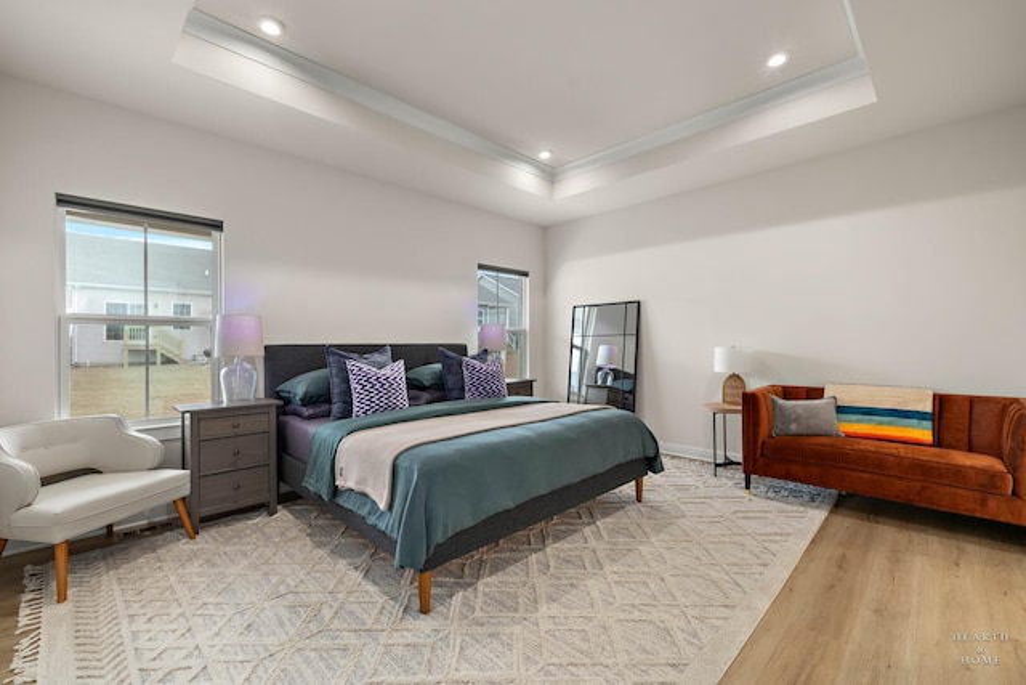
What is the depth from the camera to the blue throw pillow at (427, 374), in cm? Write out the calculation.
Edge pixels: (406, 375), (443, 375)
Actual size across the line of sight ≈ 33.2 cm
Size in pixels = 443 − 406 = 37 px
Focal length ≈ 450 px
Depth = focal length × actual size ÷ size in pixels = 450 × 33.2 ÷ 37 = 403.8 cm
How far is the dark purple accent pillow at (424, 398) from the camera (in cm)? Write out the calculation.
Edge pixels: (407, 397), (444, 395)
Actual size across the line of sight ≈ 32.2 cm
Size in pixels = √((444 − 407)² + (397 − 395)²) = 37 px
Depth = focal length × actual size ÷ size in pixels = 450 × 32.2 ÷ 37 = 391.6 cm
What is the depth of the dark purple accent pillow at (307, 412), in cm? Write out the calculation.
Edge pixels: (284, 412), (331, 410)
Actual size across the line of sight ≈ 34.6 cm
Size in pixels = √((331 − 284)² + (412 − 410)²) = 47 px
Depth = focal length × actual size ÷ size in pixels = 450 × 34.6 ÷ 47 = 331.3 cm
